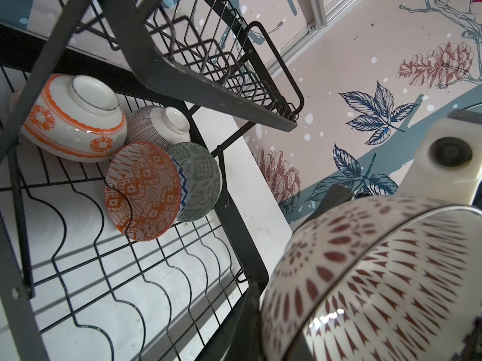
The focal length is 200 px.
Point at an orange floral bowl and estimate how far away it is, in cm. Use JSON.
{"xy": [75, 123], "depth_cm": 22.8}
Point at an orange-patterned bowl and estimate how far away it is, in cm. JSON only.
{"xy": [143, 184], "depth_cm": 29.6}
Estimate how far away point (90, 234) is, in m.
0.243
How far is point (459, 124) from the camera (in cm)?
12.8
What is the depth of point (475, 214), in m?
0.079
